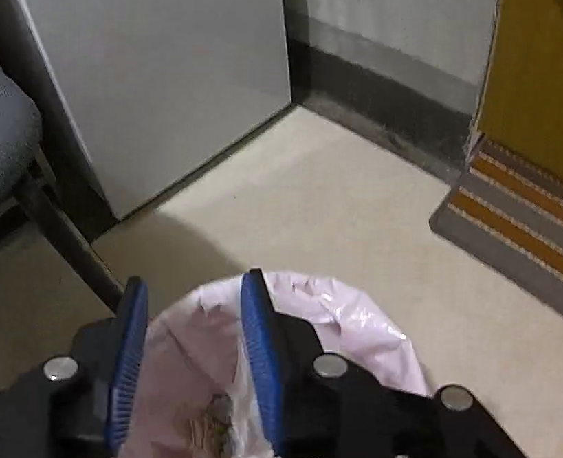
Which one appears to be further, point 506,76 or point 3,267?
point 3,267

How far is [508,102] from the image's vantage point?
26.77 inches

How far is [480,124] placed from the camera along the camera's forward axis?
759 mm

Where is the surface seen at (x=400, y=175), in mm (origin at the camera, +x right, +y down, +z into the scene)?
(252, -107, 862)

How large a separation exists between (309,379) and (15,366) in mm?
735

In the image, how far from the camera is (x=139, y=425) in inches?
13.22

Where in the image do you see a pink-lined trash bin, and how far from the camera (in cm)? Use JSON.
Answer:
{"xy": [357, 329], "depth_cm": 36.1}

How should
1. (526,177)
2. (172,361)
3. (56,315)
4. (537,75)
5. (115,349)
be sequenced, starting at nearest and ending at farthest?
1. (115,349)
2. (172,361)
3. (537,75)
4. (56,315)
5. (526,177)

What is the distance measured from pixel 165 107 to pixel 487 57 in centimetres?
60.6

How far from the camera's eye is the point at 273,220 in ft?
2.636

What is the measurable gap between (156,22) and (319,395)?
26.41 inches

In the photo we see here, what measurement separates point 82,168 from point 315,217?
441mm

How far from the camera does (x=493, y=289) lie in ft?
2.224

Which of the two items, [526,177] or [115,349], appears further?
[526,177]

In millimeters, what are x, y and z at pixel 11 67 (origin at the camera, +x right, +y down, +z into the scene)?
(-486, -294, 619)

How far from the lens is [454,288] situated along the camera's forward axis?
0.688 meters

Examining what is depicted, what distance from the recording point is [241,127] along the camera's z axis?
2.988ft

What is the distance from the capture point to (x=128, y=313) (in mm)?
96
